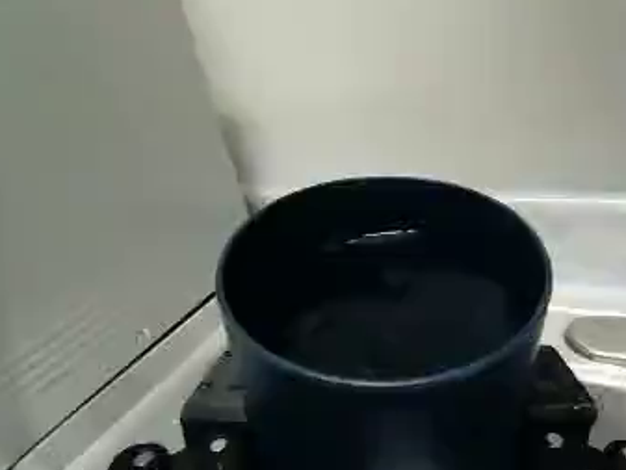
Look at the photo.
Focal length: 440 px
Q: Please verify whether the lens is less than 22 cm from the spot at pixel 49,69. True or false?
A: false
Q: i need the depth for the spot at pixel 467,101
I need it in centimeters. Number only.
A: 40.9
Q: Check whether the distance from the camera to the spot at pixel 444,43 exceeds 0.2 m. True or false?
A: true
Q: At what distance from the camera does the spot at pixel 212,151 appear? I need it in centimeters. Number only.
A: 48.1
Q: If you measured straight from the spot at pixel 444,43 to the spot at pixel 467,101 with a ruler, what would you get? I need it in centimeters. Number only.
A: 5.5
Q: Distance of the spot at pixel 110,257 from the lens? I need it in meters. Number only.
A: 0.395
